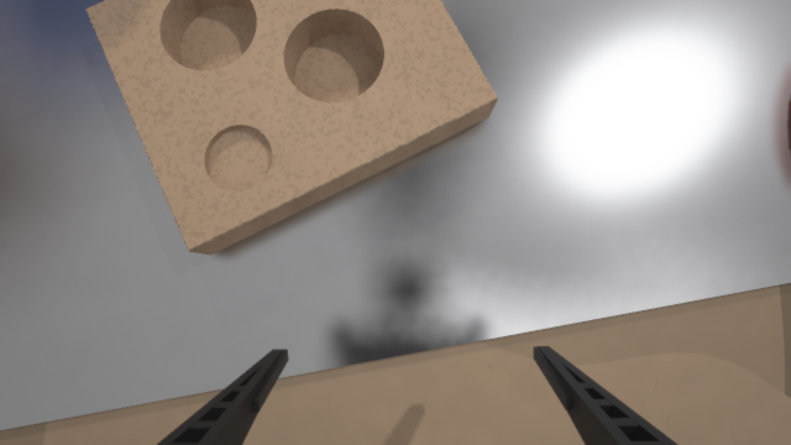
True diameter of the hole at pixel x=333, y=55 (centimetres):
4.6
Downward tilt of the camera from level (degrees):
81
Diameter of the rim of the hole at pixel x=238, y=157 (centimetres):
3.0
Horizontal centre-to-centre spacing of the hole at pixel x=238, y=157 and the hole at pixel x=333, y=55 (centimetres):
6.3
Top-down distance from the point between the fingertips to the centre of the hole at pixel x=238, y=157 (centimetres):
10.9
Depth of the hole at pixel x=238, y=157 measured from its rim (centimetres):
0.4
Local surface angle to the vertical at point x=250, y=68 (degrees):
90
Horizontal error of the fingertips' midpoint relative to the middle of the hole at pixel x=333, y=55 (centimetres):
13.1
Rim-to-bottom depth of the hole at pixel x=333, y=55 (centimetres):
2.0
